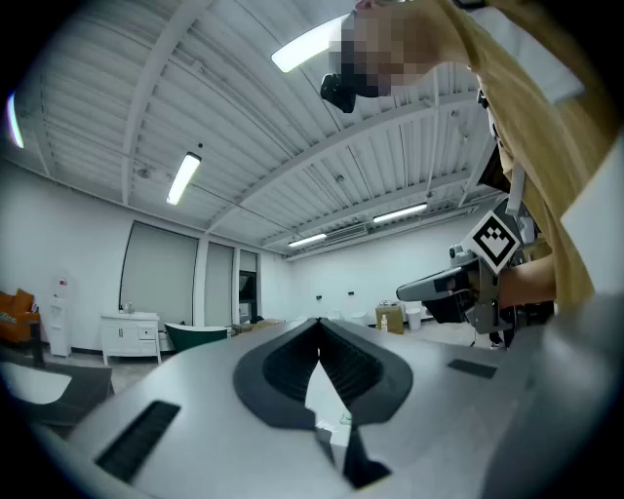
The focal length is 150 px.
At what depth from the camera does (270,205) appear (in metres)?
2.826

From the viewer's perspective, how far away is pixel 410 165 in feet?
6.732

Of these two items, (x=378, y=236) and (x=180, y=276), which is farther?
(x=378, y=236)

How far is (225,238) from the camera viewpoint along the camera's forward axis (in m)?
3.678

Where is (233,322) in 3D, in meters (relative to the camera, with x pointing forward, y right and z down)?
(3.290, -2.131, 1.927)

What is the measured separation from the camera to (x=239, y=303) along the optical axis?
377.4cm

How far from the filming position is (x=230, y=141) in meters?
1.423

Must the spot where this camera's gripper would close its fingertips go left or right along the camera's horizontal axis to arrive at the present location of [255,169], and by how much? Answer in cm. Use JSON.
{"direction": "left", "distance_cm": 88.7}

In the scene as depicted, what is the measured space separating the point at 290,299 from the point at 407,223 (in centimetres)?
458.6

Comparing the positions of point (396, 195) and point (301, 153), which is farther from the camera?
point (396, 195)

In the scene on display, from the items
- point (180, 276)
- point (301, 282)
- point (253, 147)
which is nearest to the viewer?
point (253, 147)

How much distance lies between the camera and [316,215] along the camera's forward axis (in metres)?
3.458

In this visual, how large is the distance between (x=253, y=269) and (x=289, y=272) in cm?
150.7

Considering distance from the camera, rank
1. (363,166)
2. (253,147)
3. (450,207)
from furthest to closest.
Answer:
(450,207) → (363,166) → (253,147)

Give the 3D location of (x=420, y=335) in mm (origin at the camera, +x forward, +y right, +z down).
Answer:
(2325, 2096, 1766)

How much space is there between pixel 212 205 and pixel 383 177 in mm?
3284

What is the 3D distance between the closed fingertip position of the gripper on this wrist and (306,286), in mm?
5210

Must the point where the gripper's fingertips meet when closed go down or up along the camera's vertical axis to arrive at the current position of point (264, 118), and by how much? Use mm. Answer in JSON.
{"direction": "up", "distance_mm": 1466}

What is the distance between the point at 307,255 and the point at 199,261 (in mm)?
3233

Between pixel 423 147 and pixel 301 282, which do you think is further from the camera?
pixel 301 282

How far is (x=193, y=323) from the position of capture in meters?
2.481

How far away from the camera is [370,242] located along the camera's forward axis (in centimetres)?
437.1

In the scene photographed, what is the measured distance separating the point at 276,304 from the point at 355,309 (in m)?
2.528

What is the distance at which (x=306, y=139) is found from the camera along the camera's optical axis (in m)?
1.602

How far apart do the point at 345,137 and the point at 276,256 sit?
14.474 feet

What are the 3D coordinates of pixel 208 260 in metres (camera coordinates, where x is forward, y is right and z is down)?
(3.207, -2.696, 0.324)

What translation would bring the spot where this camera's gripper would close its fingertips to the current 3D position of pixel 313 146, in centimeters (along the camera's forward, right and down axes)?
(157.3, -4.0, -136.0)
